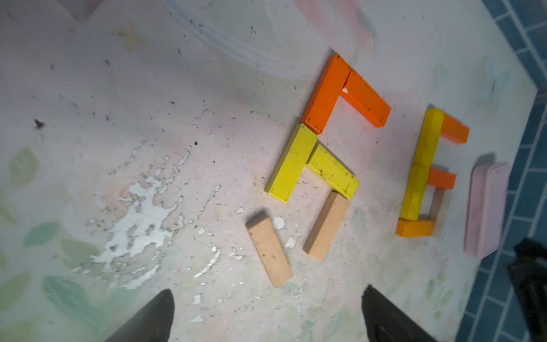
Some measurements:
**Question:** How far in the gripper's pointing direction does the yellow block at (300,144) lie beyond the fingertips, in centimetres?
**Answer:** Roughly 16.5 centimetres ahead of the tips.

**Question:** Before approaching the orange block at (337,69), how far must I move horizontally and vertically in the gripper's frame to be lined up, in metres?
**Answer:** Aligning the claw with the orange block at (337,69) in the end effector's frame takes 0.086 metres to the right and 0.097 metres up.

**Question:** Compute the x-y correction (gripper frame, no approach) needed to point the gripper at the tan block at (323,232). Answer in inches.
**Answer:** The in-plane displacement from the gripper axis to the tan block at (323,232) amounts to 3.0 inches to the right and 3.6 inches down.

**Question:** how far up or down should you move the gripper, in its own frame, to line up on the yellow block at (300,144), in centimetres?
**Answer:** In the gripper's frame, the vertical correction needed to align with the yellow block at (300,144) is 2.0 centimetres up.

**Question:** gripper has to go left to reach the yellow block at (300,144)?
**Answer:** no

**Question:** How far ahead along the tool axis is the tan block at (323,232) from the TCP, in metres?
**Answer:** 0.146 metres from the fingertips.

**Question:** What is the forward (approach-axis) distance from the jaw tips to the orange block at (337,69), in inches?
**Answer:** 8.2 inches in the pointing direction.

